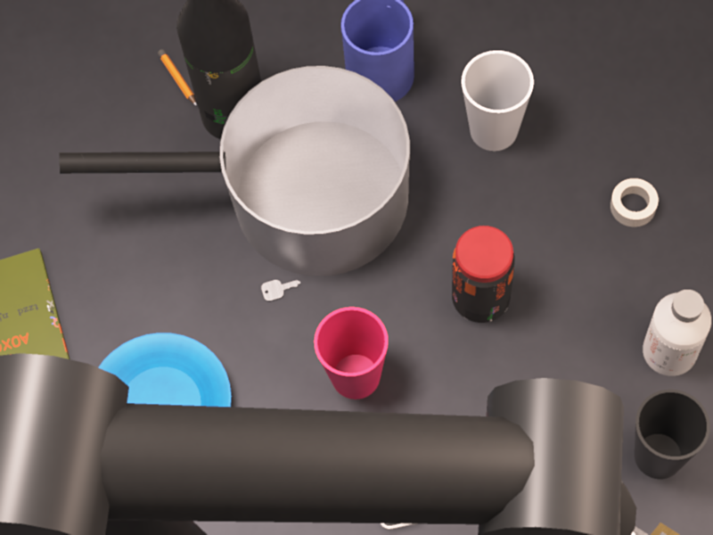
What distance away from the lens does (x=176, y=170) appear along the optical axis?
64.19 inches

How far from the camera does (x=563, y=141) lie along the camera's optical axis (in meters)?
1.752

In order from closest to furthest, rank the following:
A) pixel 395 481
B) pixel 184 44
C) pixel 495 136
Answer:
pixel 395 481, pixel 184 44, pixel 495 136

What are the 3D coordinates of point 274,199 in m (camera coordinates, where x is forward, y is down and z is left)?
(1.735, -0.076, 0.091)

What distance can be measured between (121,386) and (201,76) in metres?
0.738

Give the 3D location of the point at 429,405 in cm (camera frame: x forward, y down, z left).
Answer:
(163.3, 14.5, -7.6)

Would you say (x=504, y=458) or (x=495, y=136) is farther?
(x=495, y=136)

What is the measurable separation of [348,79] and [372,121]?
72 mm

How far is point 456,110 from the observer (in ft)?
5.823

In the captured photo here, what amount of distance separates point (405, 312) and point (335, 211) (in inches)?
5.62

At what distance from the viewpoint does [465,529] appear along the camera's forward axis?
157.8 centimetres

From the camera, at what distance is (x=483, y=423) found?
1.042m

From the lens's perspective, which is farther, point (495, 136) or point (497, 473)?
point (495, 136)

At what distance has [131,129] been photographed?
1.783 metres

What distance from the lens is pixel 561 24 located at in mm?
1815

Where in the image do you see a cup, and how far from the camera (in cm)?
(668, 432), 159.6 cm

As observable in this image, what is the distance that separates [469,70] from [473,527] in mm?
487

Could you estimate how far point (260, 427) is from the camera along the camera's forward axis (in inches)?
38.56
